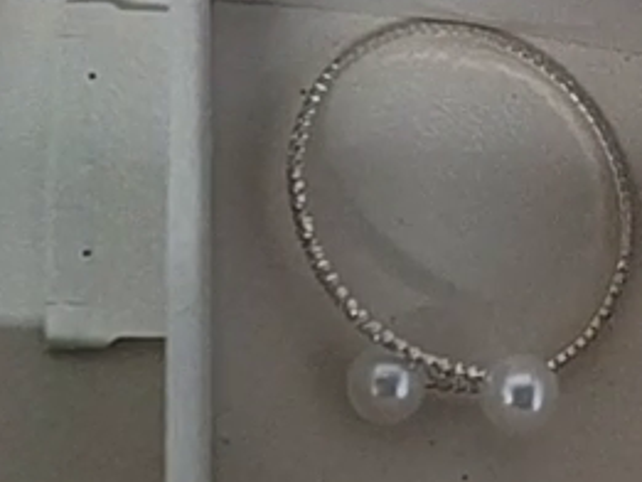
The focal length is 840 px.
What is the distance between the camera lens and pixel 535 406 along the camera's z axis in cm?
11.6

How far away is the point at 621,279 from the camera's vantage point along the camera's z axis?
0.439 ft

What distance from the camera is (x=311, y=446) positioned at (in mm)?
126

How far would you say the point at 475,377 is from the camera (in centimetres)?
12.1

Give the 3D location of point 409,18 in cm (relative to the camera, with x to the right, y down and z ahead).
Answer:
(1.5, -3.6, 13.6)

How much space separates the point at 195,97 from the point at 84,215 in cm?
3.6

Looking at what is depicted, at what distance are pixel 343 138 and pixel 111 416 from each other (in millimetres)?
56

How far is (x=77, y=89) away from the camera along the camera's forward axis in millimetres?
124

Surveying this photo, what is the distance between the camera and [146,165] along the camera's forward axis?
0.123m

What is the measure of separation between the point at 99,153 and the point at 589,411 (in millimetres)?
88

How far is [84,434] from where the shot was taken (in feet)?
0.395

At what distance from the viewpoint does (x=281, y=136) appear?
5.18 inches

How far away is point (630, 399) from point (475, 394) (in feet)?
0.090

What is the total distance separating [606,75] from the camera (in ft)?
0.462

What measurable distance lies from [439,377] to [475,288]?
0.055 feet

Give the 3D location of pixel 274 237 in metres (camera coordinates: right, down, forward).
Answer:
(-0.007, -0.001, 0.130)

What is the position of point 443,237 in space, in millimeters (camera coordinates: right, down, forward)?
(19, -1, 132)
